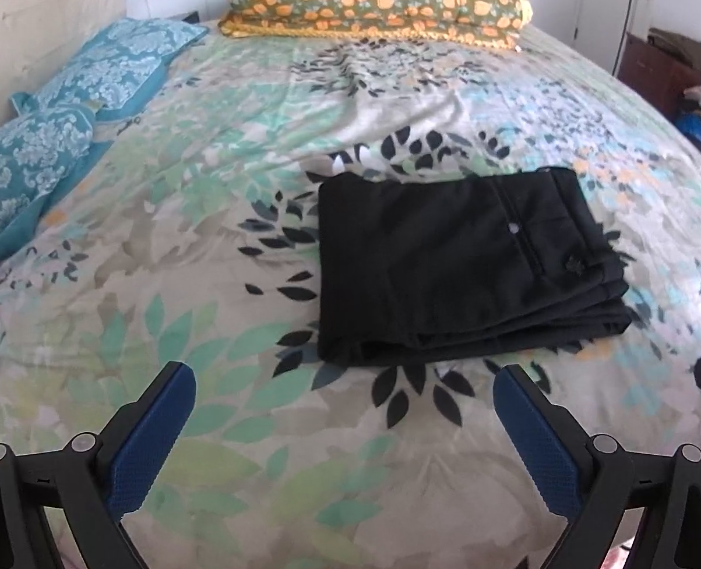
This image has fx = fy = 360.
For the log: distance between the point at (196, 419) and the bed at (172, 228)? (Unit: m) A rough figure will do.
0.26
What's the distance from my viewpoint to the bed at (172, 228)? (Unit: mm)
423
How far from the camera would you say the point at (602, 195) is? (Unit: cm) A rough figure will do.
44
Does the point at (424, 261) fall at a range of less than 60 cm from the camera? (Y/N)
Y
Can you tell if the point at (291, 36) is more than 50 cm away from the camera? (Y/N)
Y
